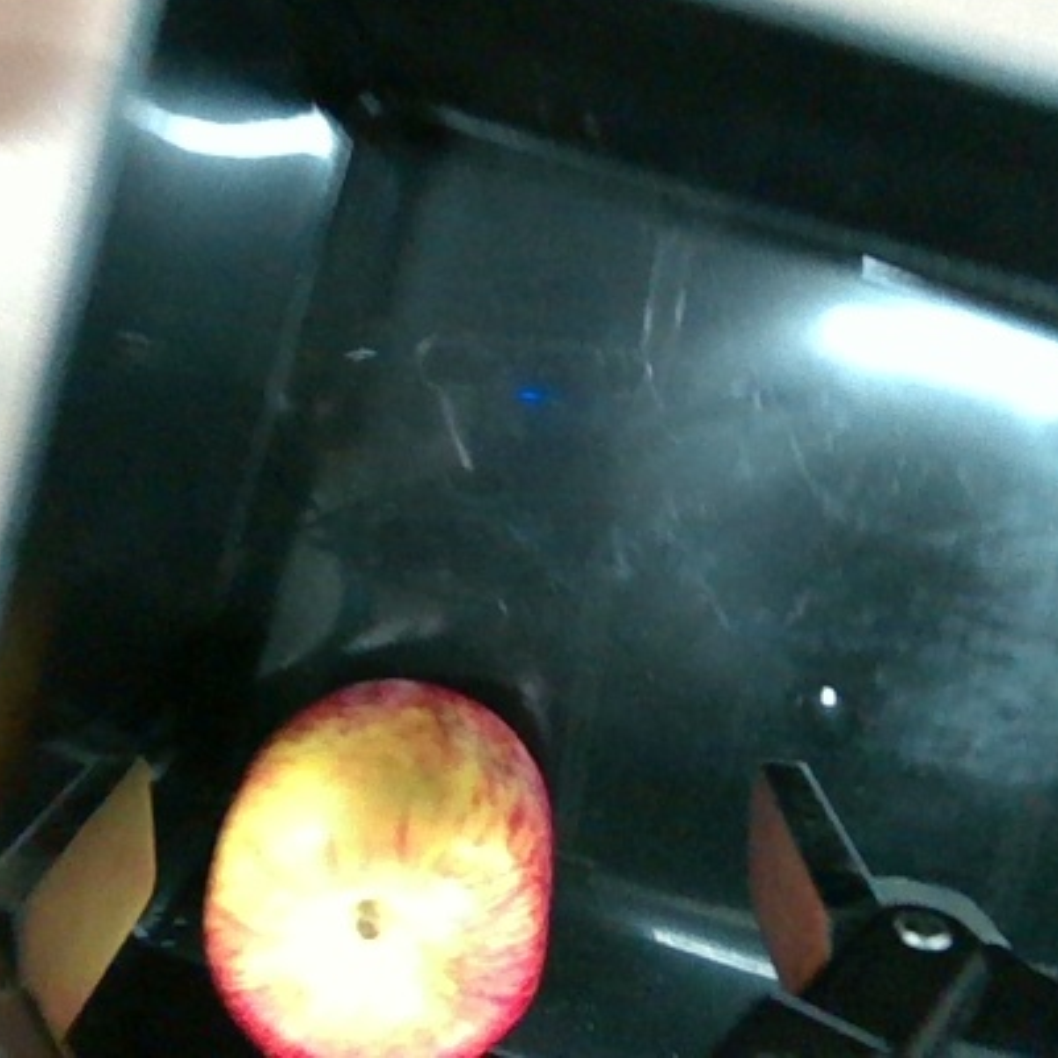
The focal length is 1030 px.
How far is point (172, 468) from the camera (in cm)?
20.3
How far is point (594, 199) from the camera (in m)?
0.242
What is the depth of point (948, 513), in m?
0.243
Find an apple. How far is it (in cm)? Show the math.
Location: (378, 869)
Edges: (212, 868), (552, 868)
Size in pixels = 552 − 212 = 340 px
Real size ≈ 6.5 cm
Depth = focal length × real size / size in pixels = 1030 × 6.5 / 340 = 19.7 cm
